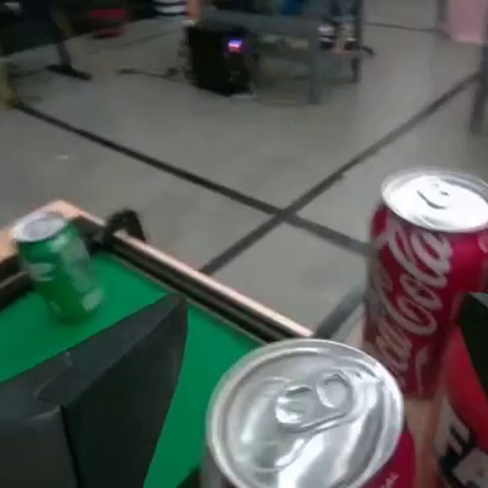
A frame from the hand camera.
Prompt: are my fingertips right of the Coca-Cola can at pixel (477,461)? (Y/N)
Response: N

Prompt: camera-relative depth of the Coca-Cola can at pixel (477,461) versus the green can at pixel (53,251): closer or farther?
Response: closer

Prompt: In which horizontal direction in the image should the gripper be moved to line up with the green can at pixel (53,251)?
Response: left

